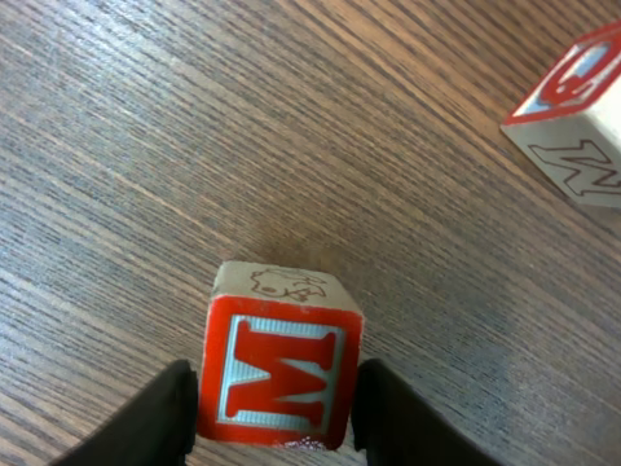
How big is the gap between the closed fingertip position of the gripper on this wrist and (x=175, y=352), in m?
0.032

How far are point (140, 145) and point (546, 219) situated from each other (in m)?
0.109

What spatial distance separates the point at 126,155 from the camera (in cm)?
10.1

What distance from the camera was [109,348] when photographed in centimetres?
10.8

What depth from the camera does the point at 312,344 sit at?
0.268ft

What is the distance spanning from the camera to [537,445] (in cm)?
12.8

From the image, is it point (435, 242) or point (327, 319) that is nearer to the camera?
point (327, 319)

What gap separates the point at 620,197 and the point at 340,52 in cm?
7.2

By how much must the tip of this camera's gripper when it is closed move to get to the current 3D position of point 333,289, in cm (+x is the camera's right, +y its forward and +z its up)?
(1.3, 0.1, 2.1)

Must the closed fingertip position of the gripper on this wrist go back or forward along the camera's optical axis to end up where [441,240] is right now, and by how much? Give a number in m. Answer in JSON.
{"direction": "forward", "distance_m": 0.020}

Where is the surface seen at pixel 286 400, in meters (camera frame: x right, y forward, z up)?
(-0.005, 0.082, -0.033)

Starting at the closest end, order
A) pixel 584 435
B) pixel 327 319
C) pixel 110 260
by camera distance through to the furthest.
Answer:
pixel 327 319
pixel 110 260
pixel 584 435

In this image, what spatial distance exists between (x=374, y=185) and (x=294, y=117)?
27 millimetres

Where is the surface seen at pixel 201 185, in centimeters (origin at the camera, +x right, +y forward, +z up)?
(-2.8, 10.5, 1.2)

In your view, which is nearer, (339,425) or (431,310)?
(339,425)

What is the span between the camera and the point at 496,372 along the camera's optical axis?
0.123 meters

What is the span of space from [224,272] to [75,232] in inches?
1.61

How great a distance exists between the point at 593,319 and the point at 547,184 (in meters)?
0.042

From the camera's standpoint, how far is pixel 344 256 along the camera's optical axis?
0.368 ft

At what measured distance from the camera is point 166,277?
107 millimetres

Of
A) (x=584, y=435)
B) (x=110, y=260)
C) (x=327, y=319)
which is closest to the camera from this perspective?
(x=327, y=319)

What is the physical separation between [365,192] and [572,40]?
6.5cm

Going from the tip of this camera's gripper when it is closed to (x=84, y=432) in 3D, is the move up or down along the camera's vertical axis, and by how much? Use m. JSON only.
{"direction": "down", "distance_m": 0.021}

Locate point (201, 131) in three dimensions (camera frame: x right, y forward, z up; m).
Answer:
(-0.027, 0.103, 0.025)

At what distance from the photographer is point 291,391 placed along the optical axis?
0.082 meters

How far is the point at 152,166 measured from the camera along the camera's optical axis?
102mm
